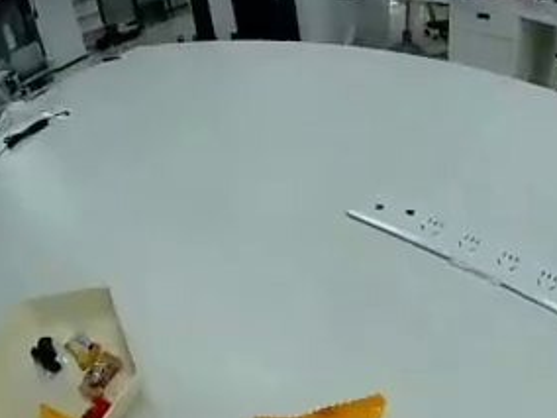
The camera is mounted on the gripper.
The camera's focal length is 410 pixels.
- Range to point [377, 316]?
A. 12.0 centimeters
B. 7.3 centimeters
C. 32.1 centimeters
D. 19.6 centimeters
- C.
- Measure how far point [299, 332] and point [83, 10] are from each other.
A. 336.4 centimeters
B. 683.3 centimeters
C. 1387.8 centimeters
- B.
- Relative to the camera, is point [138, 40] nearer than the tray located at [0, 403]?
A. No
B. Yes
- A.
